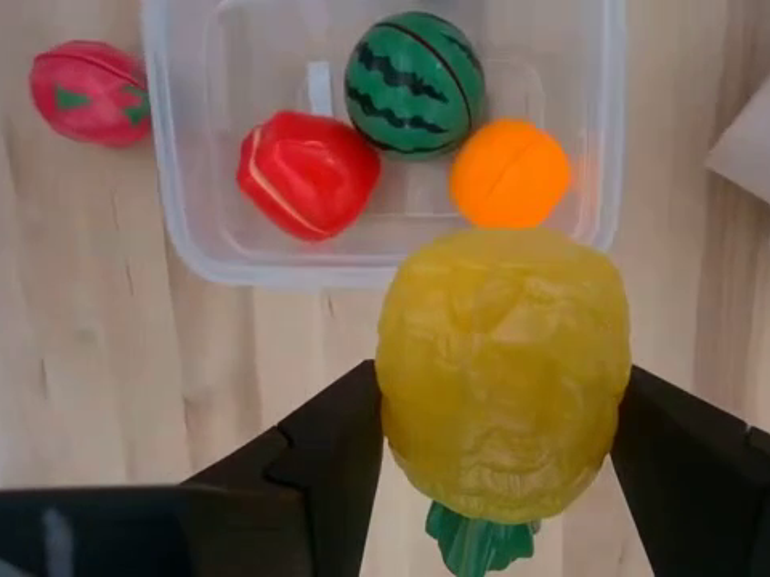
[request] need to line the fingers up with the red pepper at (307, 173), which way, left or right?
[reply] Left.
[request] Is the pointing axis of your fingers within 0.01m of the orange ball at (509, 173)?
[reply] No.
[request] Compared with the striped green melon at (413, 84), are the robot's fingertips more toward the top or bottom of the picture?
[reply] Bottom.
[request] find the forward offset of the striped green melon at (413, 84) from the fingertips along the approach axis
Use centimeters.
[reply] 12cm.
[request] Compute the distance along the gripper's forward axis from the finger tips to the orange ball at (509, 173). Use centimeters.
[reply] 12cm.
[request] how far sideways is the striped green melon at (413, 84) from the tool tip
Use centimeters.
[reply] 3cm left.
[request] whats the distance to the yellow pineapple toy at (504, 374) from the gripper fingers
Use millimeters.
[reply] 27mm.
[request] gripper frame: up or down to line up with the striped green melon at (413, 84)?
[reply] Up.
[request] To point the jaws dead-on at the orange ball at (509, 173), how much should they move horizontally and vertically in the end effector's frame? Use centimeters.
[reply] 1cm right and 3cm up.
